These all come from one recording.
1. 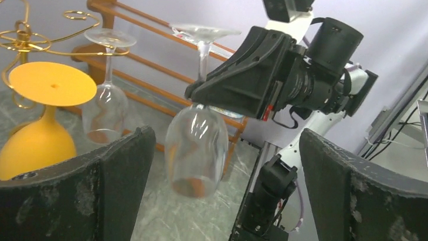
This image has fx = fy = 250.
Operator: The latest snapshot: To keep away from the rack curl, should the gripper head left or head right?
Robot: Right
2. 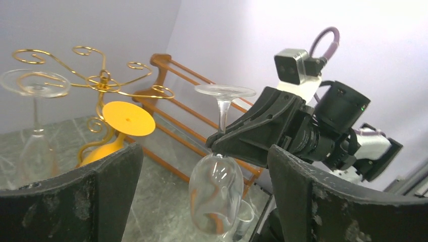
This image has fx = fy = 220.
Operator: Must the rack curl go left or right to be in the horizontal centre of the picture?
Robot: Right
